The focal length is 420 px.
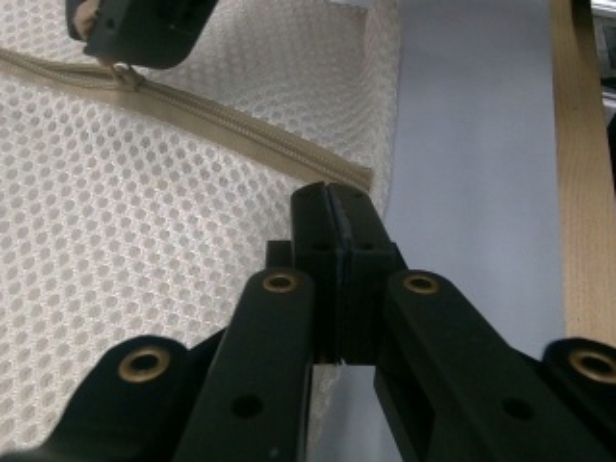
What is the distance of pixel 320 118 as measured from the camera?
0.129 meters

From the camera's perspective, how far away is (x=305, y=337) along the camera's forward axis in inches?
2.02

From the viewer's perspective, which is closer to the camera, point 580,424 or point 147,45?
point 580,424

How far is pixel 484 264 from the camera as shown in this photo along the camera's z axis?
116 mm

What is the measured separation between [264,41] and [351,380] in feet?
0.363

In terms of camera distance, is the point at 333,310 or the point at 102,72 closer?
the point at 333,310

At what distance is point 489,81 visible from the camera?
0.502 ft

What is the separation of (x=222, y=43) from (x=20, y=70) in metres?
0.060

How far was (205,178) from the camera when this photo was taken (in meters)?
0.111

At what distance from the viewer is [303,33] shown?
147 millimetres

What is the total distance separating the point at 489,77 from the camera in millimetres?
154

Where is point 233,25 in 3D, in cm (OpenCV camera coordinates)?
(-2.5, -7.0, 14.0)

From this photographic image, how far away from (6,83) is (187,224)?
0.070m

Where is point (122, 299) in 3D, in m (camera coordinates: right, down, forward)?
(-0.045, 0.016, 0.099)

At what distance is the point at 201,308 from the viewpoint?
0.097m

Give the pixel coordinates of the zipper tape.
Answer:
(343, 176)

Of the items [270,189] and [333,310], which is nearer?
[333,310]

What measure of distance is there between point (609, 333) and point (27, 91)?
0.179 metres
